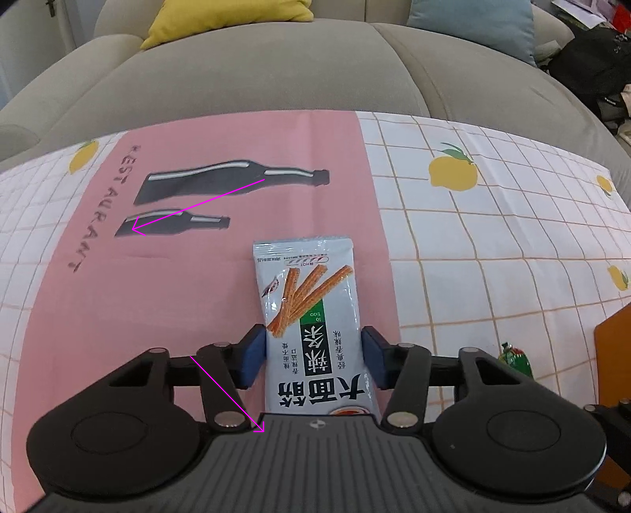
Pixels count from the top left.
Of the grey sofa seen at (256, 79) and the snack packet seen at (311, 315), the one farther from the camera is the grey sofa.
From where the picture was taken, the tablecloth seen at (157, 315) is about 167 millimetres away.
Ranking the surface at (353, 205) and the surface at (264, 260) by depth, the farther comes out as the surface at (353, 205).
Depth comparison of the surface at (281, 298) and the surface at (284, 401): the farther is the surface at (281, 298).
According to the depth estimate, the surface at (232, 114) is 301 millimetres from the camera.
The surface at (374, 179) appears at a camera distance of 239 millimetres.
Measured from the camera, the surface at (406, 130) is 287 millimetres away.
